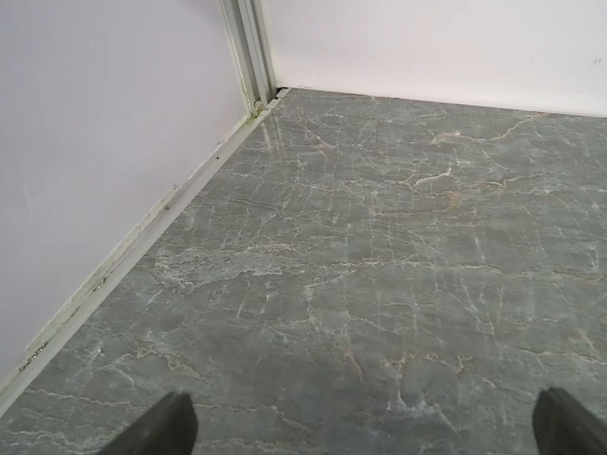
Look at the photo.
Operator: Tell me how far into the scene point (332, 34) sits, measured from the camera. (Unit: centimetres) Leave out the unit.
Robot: 41.7
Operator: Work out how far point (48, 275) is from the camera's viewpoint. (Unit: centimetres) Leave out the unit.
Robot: 26.7
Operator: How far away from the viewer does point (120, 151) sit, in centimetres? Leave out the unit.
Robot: 30.8
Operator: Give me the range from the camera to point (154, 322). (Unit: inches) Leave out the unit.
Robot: 9.7
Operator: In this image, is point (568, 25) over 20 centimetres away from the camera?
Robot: Yes
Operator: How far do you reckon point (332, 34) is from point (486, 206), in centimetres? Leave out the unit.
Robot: 27.9
